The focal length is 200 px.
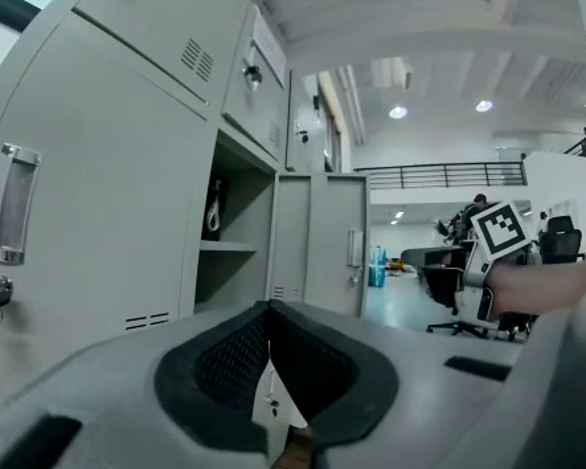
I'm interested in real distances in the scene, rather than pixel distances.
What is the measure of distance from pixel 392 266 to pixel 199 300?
583.6 centimetres

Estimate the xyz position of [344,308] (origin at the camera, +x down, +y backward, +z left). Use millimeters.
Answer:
(194, -527, -137)

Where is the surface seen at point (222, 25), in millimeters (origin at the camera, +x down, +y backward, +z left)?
(-442, -270, 133)

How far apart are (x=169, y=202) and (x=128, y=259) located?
0.096 m

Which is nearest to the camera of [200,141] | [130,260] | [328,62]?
[130,260]

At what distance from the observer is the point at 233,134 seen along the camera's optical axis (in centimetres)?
35.4

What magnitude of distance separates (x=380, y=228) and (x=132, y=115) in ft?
20.008

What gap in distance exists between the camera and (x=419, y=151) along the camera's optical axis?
5062 millimetres

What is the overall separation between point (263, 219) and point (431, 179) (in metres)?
6.353

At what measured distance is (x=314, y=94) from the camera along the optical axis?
2.334 metres

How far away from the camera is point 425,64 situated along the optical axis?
10.141 ft

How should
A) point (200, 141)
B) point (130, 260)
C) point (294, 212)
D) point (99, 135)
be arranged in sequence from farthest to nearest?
point (294, 212), point (200, 141), point (130, 260), point (99, 135)

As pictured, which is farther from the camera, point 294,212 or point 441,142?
point 441,142

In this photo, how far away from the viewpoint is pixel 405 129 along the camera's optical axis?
16.736ft

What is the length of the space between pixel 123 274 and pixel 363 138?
647.0cm

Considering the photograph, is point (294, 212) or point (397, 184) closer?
point (294, 212)

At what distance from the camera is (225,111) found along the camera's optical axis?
31.5 centimetres

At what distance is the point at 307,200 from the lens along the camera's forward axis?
21.63 inches

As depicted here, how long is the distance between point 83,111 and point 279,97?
1.774 ft

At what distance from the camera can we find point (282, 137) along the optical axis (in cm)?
55.9

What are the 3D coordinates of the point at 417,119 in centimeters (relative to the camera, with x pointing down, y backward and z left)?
(-306.9, -477.2, -365.7)

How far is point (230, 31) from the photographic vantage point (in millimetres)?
293
